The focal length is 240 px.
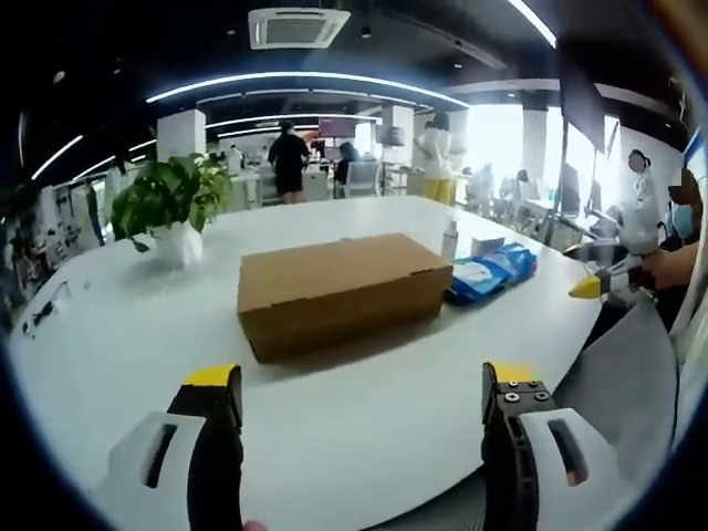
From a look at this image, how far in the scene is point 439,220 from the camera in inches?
35.13

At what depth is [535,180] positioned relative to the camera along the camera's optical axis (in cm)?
293.5

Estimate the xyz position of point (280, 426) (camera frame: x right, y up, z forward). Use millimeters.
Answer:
(-86, -170, 190)

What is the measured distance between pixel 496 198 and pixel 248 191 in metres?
4.00

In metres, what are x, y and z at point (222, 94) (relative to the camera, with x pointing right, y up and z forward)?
(-2.915, 3.527, 3.254)

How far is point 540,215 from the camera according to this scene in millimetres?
1772

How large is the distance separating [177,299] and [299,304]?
337 millimetres

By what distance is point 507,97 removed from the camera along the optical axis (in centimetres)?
324.6

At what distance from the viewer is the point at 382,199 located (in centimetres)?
121.5

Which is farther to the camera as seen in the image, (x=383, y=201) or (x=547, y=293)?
(x=383, y=201)

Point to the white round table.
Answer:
[133,354]

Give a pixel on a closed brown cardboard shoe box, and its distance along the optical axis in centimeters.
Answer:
(341, 290), 26.7 centimeters

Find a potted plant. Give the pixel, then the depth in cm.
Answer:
[166,205], 38.1 cm

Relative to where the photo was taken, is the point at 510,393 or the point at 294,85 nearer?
the point at 510,393

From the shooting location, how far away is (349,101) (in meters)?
5.04

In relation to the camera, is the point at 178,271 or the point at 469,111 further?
the point at 469,111

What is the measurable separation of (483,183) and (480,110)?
229.1cm

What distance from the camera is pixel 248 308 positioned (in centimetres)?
23.0

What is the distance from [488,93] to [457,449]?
18.410 feet

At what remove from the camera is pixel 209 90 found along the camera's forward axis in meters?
2.87
